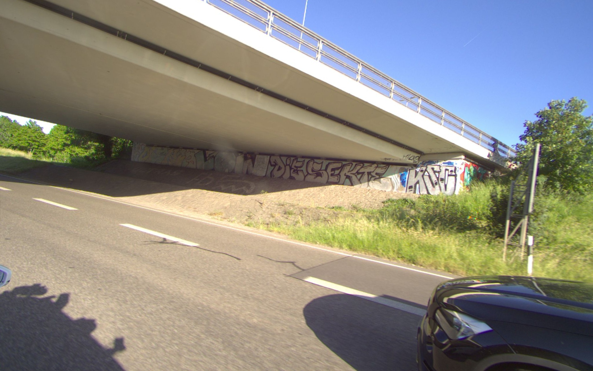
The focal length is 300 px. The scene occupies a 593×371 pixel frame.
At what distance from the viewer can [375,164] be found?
73.0 feet

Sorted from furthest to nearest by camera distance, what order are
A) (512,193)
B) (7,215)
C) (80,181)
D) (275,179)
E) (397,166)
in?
(80,181), (275,179), (397,166), (512,193), (7,215)

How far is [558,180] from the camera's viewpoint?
16486mm

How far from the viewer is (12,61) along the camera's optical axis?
12152mm

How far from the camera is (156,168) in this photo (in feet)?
101

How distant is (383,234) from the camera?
9.91m

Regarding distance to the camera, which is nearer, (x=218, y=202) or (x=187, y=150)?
(x=218, y=202)

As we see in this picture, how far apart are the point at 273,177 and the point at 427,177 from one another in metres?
12.0

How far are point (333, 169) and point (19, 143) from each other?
92.0m

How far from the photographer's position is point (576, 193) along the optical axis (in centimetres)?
1609

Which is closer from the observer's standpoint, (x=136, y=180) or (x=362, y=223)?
(x=362, y=223)

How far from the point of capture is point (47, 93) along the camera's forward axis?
55.4 ft

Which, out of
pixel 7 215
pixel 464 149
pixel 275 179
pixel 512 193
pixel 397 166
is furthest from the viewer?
pixel 275 179

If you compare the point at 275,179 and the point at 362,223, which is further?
the point at 275,179

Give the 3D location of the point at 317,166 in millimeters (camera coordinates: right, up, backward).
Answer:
(1470, 2002, -23544)

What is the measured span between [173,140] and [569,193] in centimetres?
2862

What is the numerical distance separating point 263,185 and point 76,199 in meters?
12.2

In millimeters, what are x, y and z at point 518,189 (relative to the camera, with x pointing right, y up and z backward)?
(7652, 157, -10585)

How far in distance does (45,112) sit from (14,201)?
1680 cm

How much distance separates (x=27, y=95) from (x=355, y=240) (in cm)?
2091

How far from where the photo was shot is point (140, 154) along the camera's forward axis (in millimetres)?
34854

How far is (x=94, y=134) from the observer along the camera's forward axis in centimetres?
3468

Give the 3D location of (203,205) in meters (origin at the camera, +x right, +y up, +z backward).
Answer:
(-5.50, -0.68, -17.89)
